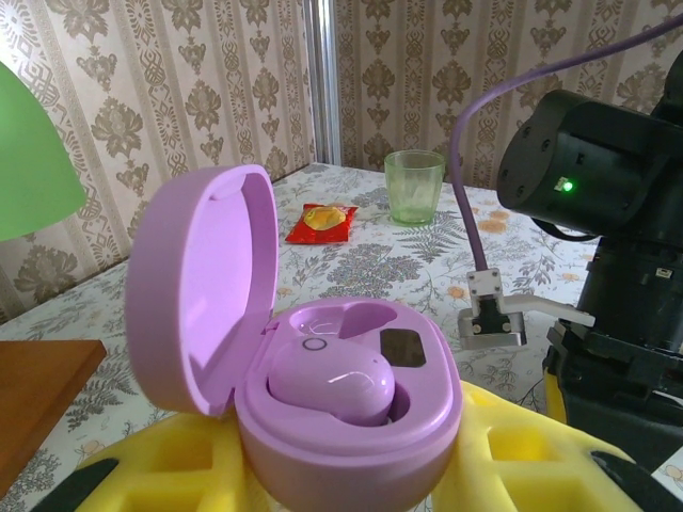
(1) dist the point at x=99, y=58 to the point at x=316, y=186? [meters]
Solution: Around 0.373m
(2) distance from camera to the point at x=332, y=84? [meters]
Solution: Around 0.819m
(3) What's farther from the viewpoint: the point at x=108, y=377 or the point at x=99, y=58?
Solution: The point at x=99, y=58
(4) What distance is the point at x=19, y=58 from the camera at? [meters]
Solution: Around 0.420m
